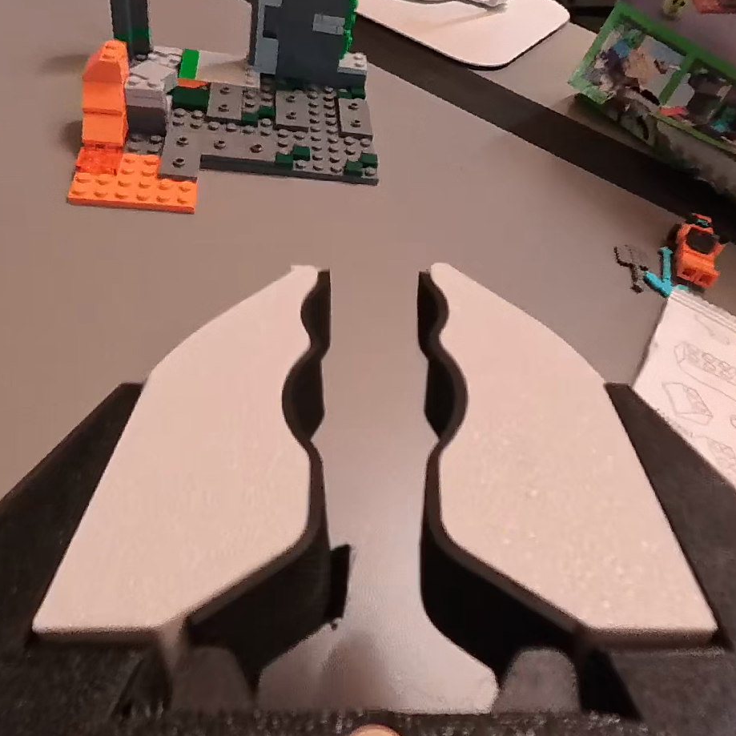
> How much further from the camera does the surface at (532, 247) appear to be than the surface at (44, 566)?
21.7 cm
> Is the surface at (650, 574) nearer the camera than the surface at (97, 195), or is it the reverse?
The surface at (650, 574)
> What depth does the camera see the surface at (99, 253) at?
23.7 cm
> Estimate depth: the surface at (219, 217).
26.3 cm
> Where along the depth axis is the surface at (106, 423), counting from the camera?
8.9 cm
> I'm wondering how far the surface at (99, 253) is from the surface at (44, 566).
19.0 cm
> So how far is the surface at (106, 423) from the surface at (219, 217)?
19.0 cm
